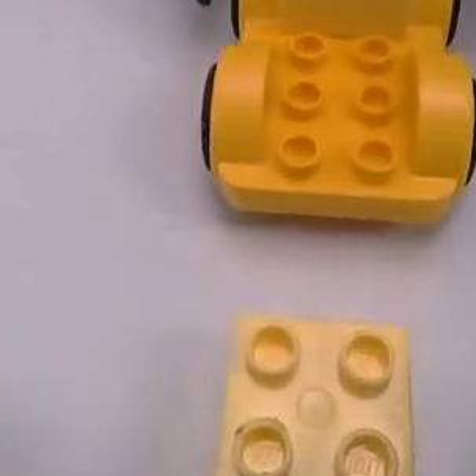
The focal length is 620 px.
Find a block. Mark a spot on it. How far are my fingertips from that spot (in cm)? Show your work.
Where the fingertips would meet: at (255, 374), depth: about 9.5 cm
Block: at (318, 428), depth: about 9.8 cm
Forward = object depth - fingertip depth = 9.8 - 9.5 = 0.3 cm
Right of the fingertips: about 1.0 cm
Down from the fingertips: about 1.0 cm
Distance = sqrt(forward^2 + right^2 + down^2) = sqrt(0.3^2 + 1.0^2 + 1.0^2) = 1.4 cm
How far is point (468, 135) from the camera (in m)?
0.127
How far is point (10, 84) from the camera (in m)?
0.179
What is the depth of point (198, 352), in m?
0.130
